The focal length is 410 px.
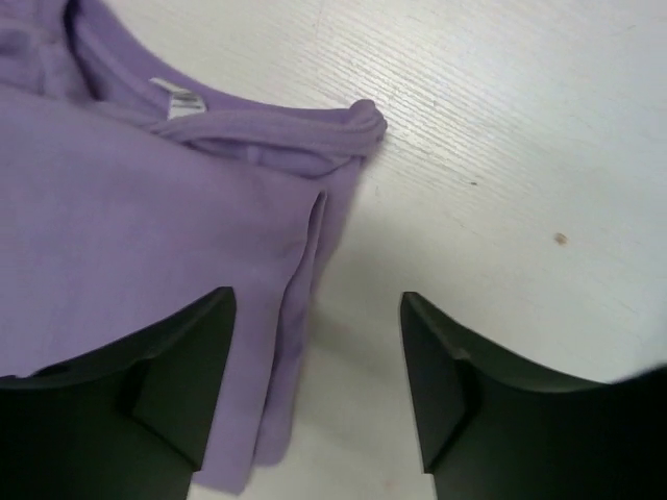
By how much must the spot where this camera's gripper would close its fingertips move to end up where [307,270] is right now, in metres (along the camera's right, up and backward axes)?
(-0.008, 0.009, -0.081)

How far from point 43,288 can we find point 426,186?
246 millimetres

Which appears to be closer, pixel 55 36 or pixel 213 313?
pixel 213 313

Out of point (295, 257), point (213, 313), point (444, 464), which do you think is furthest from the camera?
point (295, 257)

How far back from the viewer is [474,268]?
0.226m

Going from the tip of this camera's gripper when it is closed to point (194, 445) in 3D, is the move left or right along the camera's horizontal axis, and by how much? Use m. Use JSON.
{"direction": "left", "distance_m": 0.032}

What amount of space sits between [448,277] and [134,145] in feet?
0.615

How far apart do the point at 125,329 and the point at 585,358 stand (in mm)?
271

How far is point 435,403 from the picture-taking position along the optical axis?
103mm

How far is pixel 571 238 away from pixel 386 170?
106 mm

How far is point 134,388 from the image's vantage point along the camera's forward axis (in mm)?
76

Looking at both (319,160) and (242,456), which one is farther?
(242,456)

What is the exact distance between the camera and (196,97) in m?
0.229

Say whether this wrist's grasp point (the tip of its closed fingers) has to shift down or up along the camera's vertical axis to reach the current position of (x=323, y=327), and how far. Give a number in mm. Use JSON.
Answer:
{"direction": "down", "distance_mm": 26}

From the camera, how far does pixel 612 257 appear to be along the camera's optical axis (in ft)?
0.712

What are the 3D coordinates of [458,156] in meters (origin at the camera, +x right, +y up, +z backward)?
(0.066, 0.053, -0.218)

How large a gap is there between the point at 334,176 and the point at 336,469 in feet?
0.593

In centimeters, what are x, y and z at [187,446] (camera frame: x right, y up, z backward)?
(-3.8, -4.9, -10.4)

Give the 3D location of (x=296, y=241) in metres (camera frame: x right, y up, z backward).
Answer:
(-0.020, 0.008, -0.224)

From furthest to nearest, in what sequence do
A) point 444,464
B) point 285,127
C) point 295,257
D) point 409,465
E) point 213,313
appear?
point 409,465 → point 295,257 → point 285,127 → point 213,313 → point 444,464

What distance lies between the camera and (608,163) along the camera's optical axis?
21.0 centimetres

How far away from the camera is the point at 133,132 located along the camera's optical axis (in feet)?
0.723

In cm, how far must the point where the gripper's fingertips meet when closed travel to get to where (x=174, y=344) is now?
6.3

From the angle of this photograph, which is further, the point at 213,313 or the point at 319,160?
the point at 319,160

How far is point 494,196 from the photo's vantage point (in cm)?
21.9

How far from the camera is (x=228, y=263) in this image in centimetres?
23.4
